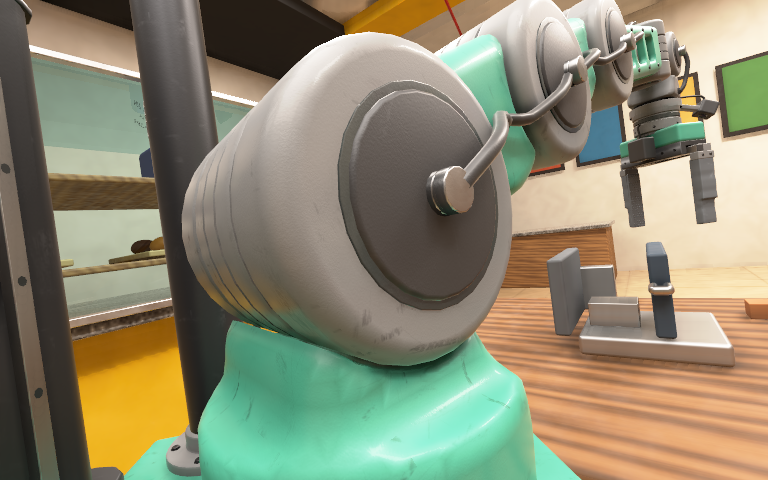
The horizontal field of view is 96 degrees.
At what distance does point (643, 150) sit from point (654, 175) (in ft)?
21.240

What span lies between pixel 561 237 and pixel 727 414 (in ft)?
17.297

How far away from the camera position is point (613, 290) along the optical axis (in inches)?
33.27

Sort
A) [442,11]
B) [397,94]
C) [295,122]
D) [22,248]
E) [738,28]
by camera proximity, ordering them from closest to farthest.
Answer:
1. [295,122]
2. [397,94]
3. [22,248]
4. [442,11]
5. [738,28]

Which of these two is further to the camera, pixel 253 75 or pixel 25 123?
pixel 253 75

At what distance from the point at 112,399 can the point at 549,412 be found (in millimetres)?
1651

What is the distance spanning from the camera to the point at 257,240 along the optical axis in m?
0.093

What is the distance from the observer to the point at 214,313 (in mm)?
278

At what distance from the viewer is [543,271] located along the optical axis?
5.431m

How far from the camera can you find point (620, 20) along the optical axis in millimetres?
313

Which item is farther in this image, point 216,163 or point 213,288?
point 213,288

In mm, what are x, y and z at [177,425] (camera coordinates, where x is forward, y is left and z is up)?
(1575, 937, -842)

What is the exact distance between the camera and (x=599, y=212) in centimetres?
610.6

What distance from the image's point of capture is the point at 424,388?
11.6 cm

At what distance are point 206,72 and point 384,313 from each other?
0.298 meters

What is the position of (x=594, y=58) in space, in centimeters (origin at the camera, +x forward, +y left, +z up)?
(20.9, -12.7, 11.0)

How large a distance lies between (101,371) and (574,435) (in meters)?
1.678

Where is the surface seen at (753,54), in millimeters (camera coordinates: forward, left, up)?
(4845, -5162, 2591)

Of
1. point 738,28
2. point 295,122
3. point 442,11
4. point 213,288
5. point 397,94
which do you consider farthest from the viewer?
point 738,28

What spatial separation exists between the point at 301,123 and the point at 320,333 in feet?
0.187

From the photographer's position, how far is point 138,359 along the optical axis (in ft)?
4.863

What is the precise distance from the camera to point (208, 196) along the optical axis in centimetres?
12.5

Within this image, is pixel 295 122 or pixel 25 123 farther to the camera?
pixel 25 123
